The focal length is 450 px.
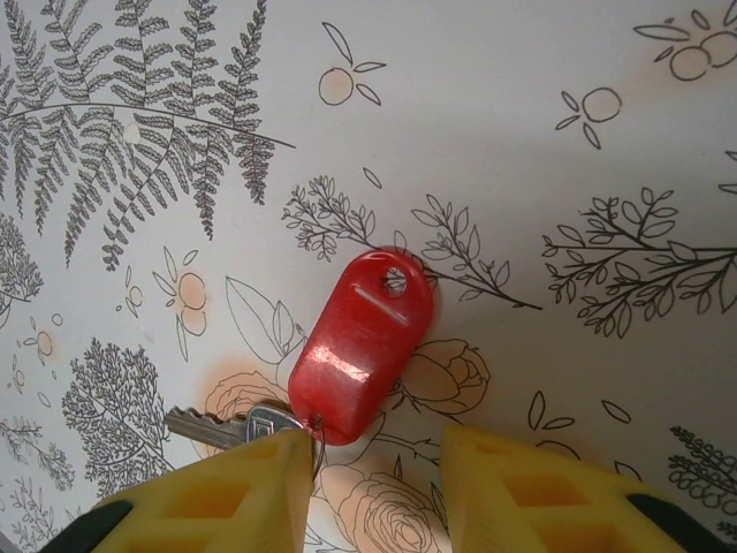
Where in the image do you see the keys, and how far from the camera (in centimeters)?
[362,343], 9.7 centimeters

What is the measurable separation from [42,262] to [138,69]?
0.08m

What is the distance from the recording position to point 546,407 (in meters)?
0.08

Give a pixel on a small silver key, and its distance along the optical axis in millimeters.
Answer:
(213, 427), 125 millimeters

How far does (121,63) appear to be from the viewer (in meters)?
0.12

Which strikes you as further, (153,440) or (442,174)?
(153,440)

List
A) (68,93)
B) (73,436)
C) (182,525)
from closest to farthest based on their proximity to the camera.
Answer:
(182,525)
(68,93)
(73,436)

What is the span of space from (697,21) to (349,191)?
0.07 metres

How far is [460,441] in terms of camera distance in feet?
0.27

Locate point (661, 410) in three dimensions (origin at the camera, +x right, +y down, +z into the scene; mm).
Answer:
(49, 23, 75)

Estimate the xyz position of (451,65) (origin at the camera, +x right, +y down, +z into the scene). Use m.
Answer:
(0.015, -0.040, 0.084)

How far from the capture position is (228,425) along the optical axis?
0.12 meters

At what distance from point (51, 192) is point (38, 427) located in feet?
0.30

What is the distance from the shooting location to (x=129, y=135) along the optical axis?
0.13 metres

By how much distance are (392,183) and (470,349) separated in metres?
0.04

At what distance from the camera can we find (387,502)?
102 millimetres

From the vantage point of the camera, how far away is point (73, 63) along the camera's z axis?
0.444 ft

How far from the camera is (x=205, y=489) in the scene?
7.1 cm

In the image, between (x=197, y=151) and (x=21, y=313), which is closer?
(x=197, y=151)
